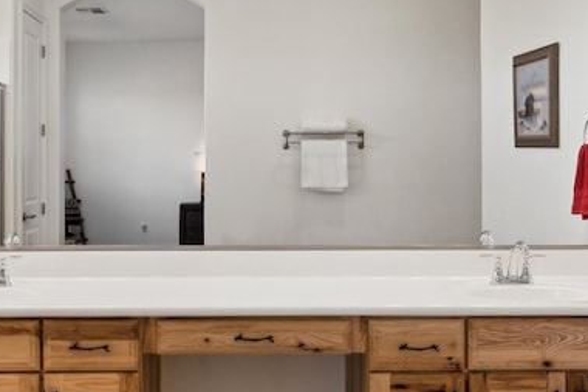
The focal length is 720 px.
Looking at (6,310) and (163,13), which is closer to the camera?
(6,310)

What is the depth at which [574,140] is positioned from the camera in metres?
2.56

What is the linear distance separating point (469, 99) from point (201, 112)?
0.94 m

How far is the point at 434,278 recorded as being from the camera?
2.54 m

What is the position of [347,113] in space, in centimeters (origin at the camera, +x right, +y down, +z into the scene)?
(19, -29, 253)

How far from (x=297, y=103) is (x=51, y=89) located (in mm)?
876

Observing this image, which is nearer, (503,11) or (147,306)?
(147,306)

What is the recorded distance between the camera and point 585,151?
2.55 metres

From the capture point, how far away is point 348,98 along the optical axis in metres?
2.53

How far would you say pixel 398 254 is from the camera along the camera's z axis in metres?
2.55

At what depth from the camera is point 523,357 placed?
2045mm

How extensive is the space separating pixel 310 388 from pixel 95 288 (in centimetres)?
87

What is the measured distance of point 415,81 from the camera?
2.54 m

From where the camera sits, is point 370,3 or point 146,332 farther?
point 370,3

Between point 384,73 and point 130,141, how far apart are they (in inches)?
36.6

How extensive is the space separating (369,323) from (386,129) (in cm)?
79

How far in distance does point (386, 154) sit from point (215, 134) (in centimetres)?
60

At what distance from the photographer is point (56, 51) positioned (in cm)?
248

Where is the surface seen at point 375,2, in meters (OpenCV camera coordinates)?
(0.28, -0.67, 2.51)

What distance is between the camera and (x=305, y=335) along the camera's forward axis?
2025 millimetres

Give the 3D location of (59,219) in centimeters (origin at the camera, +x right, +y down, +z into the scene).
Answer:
(-82, 8, 249)
